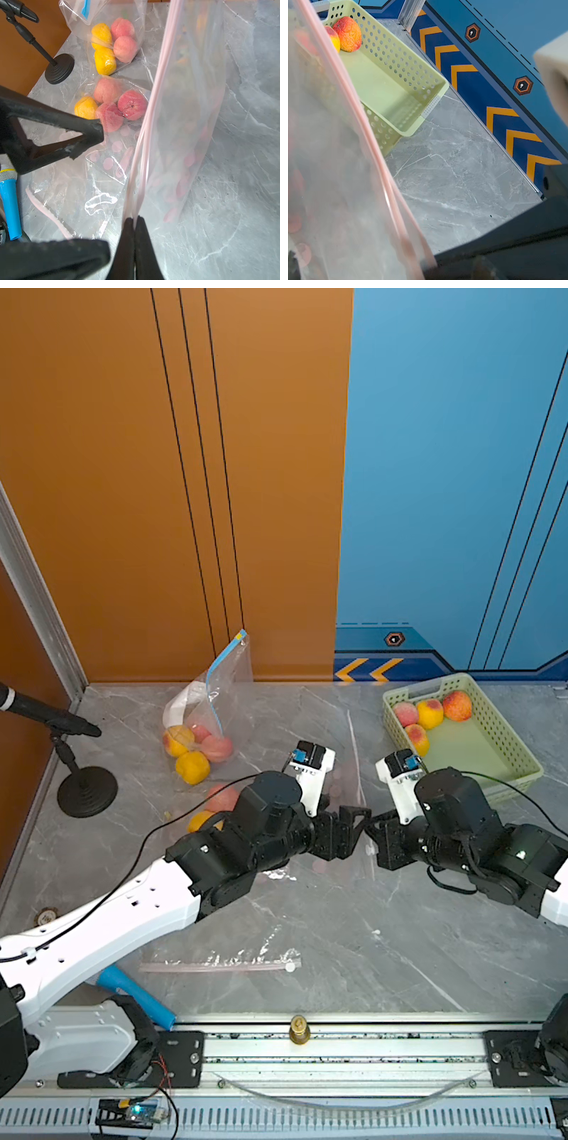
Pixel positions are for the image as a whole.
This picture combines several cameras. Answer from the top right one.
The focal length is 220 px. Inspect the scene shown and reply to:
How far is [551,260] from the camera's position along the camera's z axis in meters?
0.101

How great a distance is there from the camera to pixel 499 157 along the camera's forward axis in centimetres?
60.1

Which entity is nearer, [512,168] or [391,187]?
[391,187]

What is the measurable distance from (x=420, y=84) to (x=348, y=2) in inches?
9.13

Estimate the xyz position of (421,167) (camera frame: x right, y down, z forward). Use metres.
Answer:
(-0.018, 0.051, 0.443)

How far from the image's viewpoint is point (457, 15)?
686 millimetres

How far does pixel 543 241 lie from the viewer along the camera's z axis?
0.356 feet

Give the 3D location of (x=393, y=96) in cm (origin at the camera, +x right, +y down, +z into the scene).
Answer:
(-8.3, -9.2, 50.2)

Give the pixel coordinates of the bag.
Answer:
[317, 152]

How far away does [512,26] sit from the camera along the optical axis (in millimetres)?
616

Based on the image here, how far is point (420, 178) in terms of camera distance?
1.400 feet

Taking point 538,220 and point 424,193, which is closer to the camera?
point 538,220

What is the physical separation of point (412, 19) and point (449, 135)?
44.2cm

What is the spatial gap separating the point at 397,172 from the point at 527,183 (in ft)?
1.178

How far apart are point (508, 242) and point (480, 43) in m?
0.644

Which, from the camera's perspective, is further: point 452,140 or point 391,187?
point 452,140

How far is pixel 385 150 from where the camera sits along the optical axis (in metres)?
0.387

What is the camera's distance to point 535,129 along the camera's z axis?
651mm
